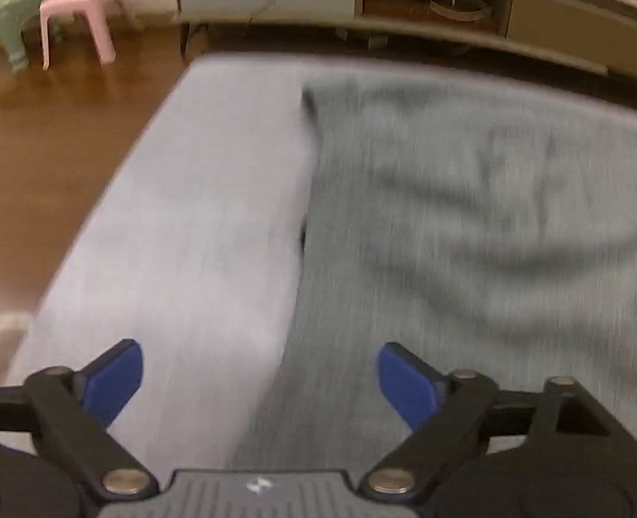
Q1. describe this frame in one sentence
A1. A black gripper with blue pads is over a pale surface with a wrinkled grey cloth item on it, with a brown floor, a pink stool and some furniture behind.

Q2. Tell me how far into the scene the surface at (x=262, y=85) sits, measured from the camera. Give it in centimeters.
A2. Close to 40 centimetres.

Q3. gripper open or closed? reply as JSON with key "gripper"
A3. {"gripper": "open"}

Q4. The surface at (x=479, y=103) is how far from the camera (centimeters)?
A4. Close to 39 centimetres.

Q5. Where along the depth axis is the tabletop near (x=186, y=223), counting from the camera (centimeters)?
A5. About 28 centimetres from the camera.

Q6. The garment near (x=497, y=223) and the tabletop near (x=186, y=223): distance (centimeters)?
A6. That's roughly 20 centimetres.

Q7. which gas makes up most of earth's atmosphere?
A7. nitrogen

